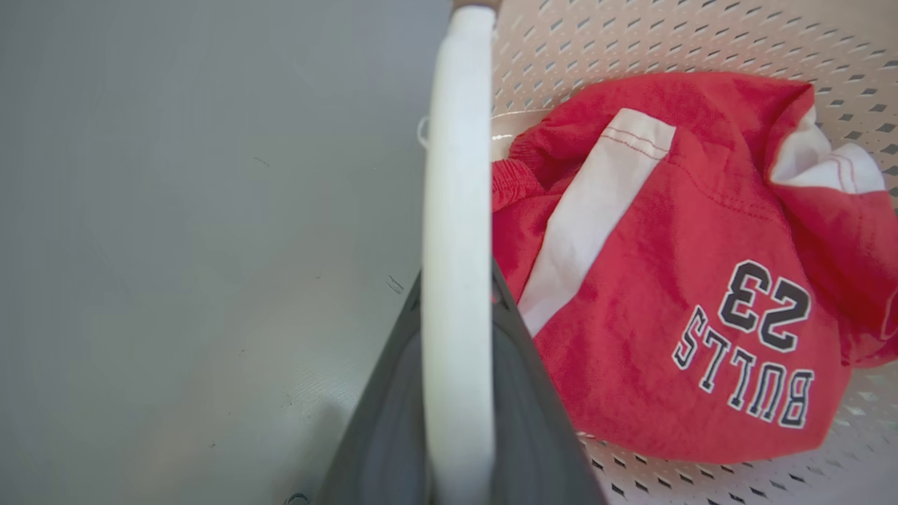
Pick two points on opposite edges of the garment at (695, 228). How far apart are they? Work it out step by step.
Real size ~ 16.7 cm
Edges: (695, 73), (695, 460)
Size in the image = 460 - 73 = 387 px
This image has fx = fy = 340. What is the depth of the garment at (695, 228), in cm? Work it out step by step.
Distance = focal length * real size / size in the image = 340 * 16.7 / 387 = 14.7 cm
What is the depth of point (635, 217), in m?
0.140
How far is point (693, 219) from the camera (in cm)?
13.7
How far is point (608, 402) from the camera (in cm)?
13.3
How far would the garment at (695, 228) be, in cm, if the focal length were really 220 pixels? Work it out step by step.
Distance = focal length * real size / size in the image = 220 * 16.7 / 387 = 9.5 cm
